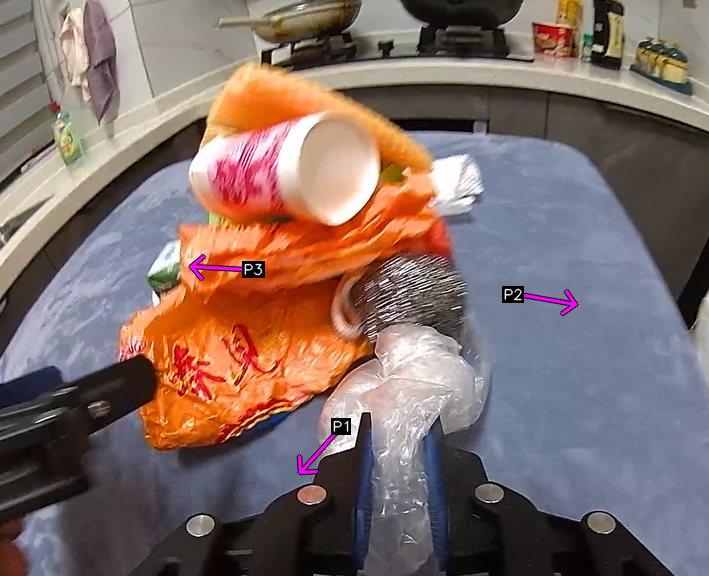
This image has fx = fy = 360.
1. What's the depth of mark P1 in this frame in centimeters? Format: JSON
{"answer_cm": 16.0}
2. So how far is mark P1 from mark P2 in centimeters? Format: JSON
{"answer_cm": 19.6}
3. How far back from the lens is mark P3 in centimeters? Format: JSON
{"answer_cm": 15.8}
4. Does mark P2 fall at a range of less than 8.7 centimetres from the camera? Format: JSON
{"answer": false}
